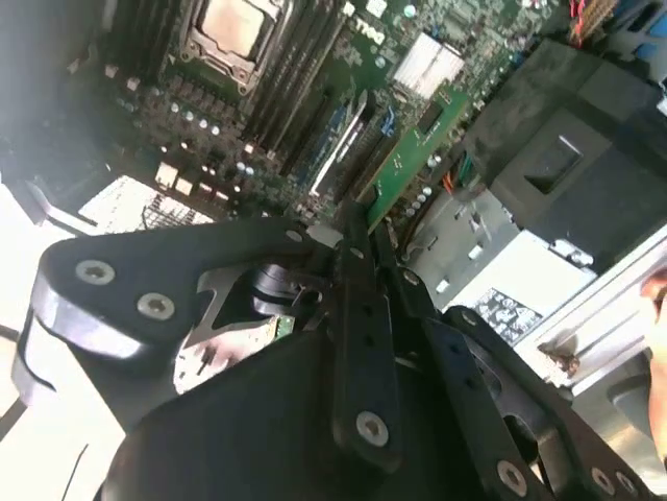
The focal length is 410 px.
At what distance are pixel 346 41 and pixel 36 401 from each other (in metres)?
0.338

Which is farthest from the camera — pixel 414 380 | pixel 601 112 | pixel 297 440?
pixel 601 112

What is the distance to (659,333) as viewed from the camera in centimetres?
49.9

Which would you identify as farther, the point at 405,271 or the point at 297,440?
the point at 405,271

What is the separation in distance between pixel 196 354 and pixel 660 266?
589mm

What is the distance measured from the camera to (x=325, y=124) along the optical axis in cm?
38.3

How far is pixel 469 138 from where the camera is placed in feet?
1.119

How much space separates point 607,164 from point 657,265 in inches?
12.48

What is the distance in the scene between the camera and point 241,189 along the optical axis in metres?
0.427

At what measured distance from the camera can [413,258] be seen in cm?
39.6

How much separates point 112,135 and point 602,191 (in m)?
0.413

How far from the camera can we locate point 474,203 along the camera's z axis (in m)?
0.339

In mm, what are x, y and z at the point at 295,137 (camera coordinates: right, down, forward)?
(-35, -104, 391)

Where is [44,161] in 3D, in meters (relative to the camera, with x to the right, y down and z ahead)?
(-0.217, -0.065, 0.309)

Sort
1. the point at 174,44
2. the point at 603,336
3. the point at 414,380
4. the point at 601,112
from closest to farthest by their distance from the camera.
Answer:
the point at 414,380, the point at 601,112, the point at 174,44, the point at 603,336

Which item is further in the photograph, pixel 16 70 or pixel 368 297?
pixel 16 70

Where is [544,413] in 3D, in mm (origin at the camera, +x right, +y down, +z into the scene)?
(50, 39, 96)

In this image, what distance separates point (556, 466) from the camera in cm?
8.8

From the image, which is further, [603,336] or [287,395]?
[603,336]

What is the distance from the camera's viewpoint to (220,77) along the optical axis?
0.367m

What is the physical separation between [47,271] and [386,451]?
0.209 ft

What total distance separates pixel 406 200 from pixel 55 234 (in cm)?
30.6

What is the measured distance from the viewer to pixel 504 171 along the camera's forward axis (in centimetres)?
27.2
